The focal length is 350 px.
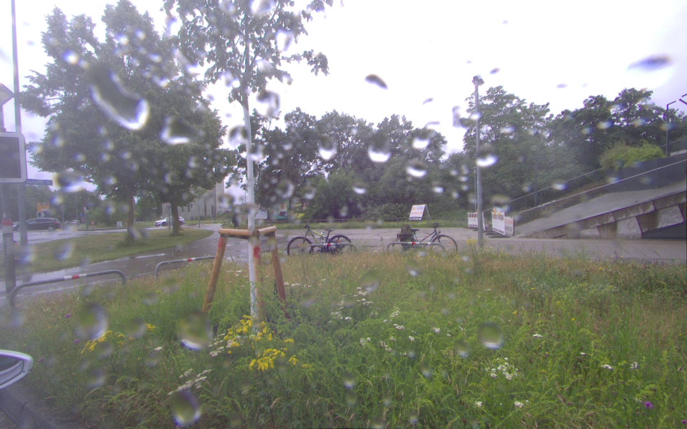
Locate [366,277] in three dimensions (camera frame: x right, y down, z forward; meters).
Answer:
(0.43, 1.00, 6.47)

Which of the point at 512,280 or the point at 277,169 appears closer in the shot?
the point at 512,280

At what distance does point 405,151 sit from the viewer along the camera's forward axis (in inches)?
1786

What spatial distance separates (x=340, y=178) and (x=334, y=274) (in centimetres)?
3453

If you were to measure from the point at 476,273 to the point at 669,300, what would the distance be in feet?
8.54

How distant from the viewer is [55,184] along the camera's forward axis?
43.2 feet

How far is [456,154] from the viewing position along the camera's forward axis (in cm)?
4395

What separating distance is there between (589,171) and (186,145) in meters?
36.6

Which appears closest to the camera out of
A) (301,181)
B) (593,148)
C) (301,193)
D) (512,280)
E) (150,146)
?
(512,280)

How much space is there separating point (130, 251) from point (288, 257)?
30.3ft

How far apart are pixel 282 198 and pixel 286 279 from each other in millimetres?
49559

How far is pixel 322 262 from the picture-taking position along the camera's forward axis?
7.59m

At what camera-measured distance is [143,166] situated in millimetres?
19032

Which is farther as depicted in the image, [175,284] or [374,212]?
[374,212]

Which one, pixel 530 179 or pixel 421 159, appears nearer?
pixel 530 179

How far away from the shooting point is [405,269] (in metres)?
6.62

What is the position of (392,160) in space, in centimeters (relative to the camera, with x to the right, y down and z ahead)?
(635, -759, 4596)

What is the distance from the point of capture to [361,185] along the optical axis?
150 feet

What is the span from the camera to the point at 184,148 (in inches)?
626

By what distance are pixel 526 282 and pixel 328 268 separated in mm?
3844

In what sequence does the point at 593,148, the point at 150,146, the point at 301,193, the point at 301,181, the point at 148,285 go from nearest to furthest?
the point at 148,285 < the point at 150,146 < the point at 593,148 < the point at 301,193 < the point at 301,181

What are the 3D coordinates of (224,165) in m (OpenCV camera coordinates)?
(-9.64, -4.35, 28.45)

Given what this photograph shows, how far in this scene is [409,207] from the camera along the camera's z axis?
43.0 metres
